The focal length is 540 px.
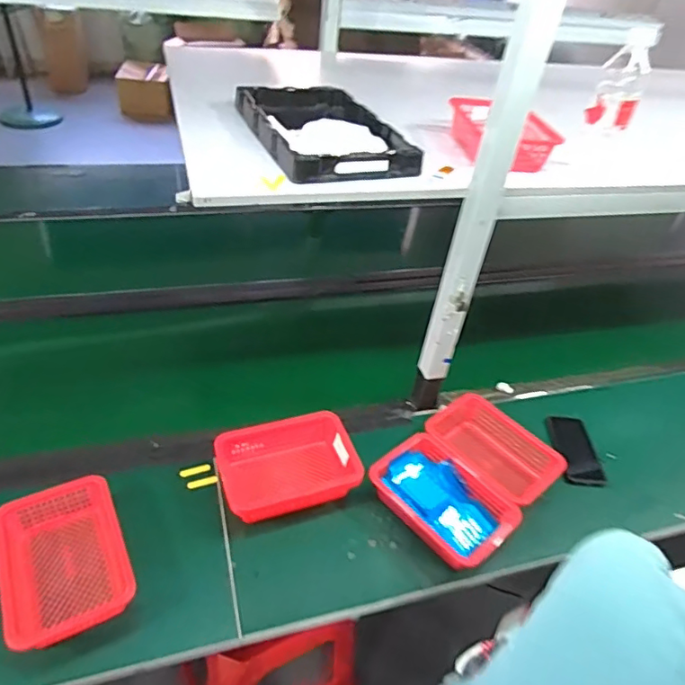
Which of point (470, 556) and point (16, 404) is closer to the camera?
point (470, 556)

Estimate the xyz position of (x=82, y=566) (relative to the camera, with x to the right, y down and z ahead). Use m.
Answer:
(-0.368, 0.317, 0.768)

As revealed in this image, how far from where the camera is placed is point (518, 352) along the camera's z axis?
1593 mm

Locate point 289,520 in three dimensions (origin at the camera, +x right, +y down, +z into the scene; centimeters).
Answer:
(-8.5, 28.6, 87.6)

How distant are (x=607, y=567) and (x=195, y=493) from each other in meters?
0.63

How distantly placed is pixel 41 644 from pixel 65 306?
0.97 m

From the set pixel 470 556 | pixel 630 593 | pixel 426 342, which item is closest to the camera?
pixel 630 593

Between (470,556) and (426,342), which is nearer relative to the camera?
(470,556)

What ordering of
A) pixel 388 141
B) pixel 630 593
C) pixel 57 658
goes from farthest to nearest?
pixel 388 141 > pixel 57 658 > pixel 630 593

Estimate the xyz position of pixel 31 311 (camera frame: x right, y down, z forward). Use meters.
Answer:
(-0.806, -0.080, 1.407)

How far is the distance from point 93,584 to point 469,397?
0.71m

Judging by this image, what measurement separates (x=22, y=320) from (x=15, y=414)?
29.2cm

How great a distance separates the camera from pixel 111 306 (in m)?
1.50

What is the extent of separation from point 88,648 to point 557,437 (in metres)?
0.87

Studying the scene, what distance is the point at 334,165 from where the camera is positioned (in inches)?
31.11

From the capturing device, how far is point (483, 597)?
4.361 ft

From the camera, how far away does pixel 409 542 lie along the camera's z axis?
34.42 inches

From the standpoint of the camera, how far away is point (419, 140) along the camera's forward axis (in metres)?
1.00

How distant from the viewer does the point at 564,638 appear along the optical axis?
55.4cm

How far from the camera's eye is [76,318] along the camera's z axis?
1.49m

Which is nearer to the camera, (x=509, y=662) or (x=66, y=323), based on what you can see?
(x=509, y=662)

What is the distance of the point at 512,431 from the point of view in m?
1.02

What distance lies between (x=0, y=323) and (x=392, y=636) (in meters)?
1.26
